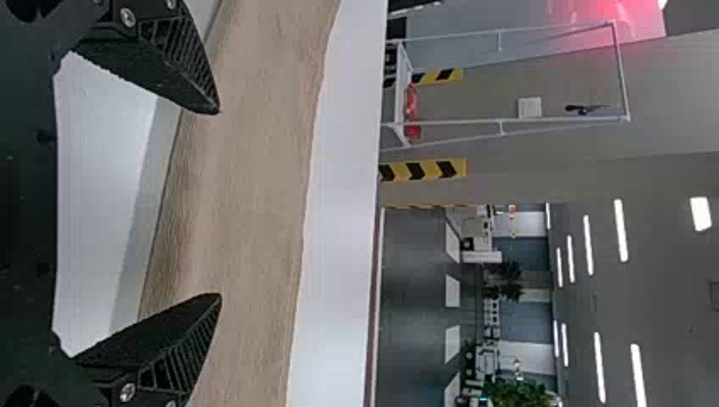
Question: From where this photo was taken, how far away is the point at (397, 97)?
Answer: 6.7ft

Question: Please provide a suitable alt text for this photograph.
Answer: A sideways view from a robotic gripper shows a length of brown cloth on a white surface, with a large indoor space beyond.

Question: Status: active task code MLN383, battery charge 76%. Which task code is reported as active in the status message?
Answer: The active task code is MLN383.

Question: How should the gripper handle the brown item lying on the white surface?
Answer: It should pinch a fold or edge of the item gently and lift it slowly to avoid dragging or bunching it.

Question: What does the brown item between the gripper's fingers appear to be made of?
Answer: Soft woven fabric

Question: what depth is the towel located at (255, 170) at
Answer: 1.0ft

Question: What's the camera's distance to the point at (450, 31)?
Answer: 7.9ft

